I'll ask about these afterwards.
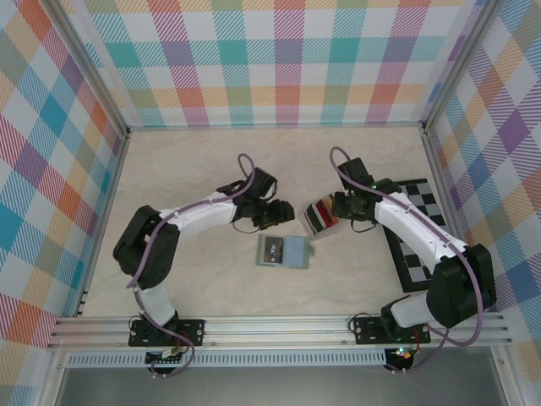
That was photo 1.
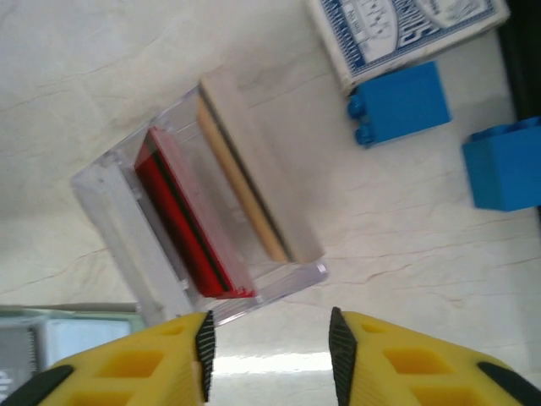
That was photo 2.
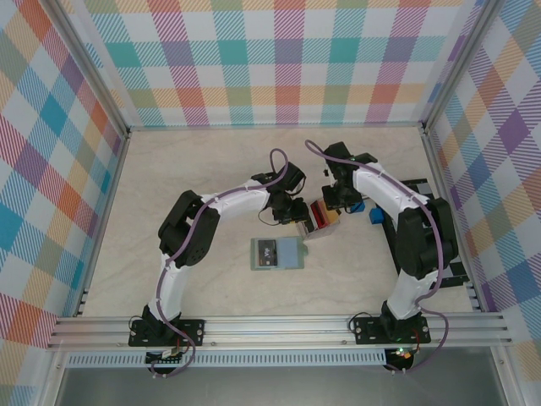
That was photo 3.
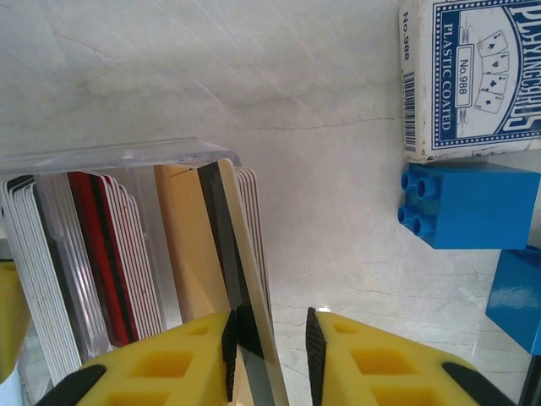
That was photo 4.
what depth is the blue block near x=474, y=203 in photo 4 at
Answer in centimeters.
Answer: 13.0 centimeters, roughly.
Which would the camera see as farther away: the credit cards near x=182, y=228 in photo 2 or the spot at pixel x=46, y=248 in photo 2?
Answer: The spot at pixel x=46, y=248 in photo 2, by depth.
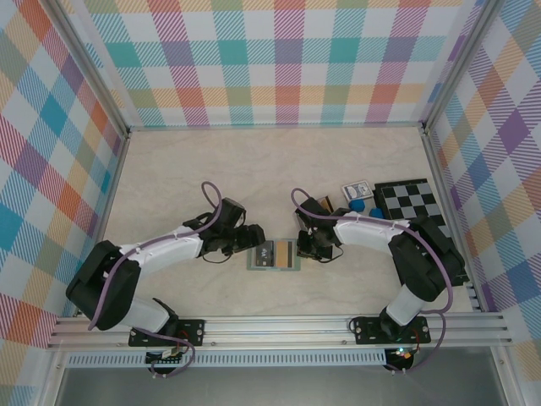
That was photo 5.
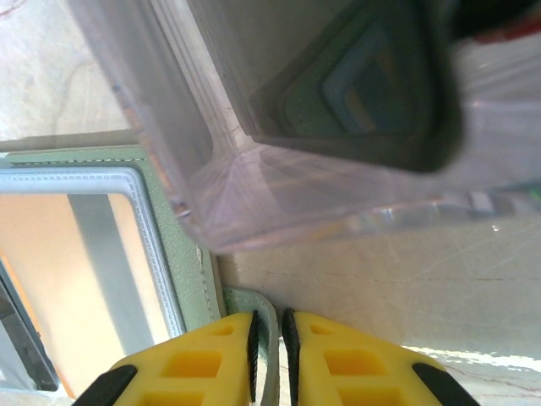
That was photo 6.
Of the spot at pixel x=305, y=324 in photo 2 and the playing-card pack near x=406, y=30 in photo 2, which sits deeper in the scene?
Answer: The spot at pixel x=305, y=324 in photo 2 is more distant.
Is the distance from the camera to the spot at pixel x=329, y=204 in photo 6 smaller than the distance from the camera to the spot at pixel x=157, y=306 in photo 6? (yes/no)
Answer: Yes
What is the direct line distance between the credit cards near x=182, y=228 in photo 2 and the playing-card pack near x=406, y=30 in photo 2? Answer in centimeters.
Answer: Estimated: 15.8 centimeters.
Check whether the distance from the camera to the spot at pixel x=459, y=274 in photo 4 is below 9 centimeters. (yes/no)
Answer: No
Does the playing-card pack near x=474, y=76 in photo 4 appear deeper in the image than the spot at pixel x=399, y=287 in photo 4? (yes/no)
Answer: No
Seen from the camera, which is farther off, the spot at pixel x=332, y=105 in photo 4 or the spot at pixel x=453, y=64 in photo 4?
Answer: The spot at pixel x=332, y=105 in photo 4 is more distant.
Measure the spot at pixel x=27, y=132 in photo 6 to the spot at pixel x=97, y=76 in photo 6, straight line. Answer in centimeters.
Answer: Straight line: 3.2 centimeters.
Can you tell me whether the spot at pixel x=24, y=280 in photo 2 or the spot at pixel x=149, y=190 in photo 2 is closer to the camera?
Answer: the spot at pixel x=149, y=190 in photo 2
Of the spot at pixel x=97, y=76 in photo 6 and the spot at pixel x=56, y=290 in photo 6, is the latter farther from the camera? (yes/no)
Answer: Yes
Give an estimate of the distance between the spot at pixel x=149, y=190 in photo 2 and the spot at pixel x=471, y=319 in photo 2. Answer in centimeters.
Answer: 20.0 centimeters
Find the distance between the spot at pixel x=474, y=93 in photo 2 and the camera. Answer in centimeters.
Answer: The camera is 19.2 centimeters from the spot at pixel x=474, y=93 in photo 2.
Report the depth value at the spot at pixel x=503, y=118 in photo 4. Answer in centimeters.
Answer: Around 13.4 centimeters.
